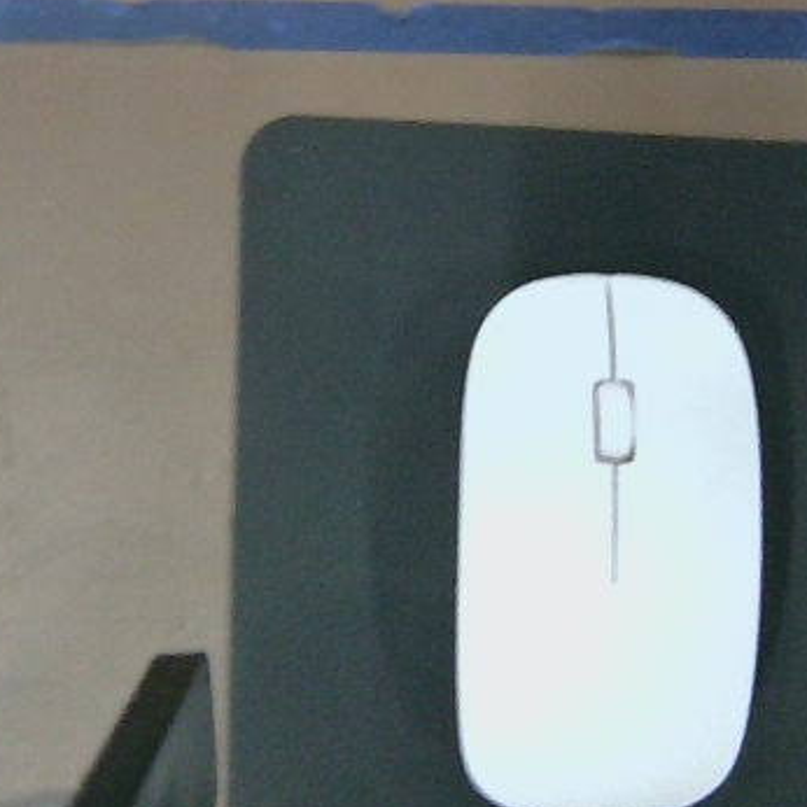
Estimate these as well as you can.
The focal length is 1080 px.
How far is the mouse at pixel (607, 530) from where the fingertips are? 44 millimetres
